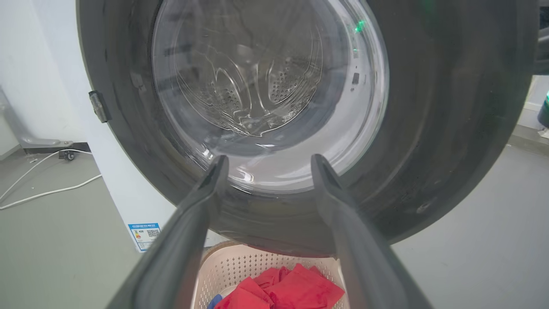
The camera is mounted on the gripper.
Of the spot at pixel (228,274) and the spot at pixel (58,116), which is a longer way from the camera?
spot at pixel (58,116)
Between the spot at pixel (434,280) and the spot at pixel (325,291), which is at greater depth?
spot at pixel (434,280)
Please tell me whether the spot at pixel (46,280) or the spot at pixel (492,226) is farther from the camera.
spot at pixel (492,226)
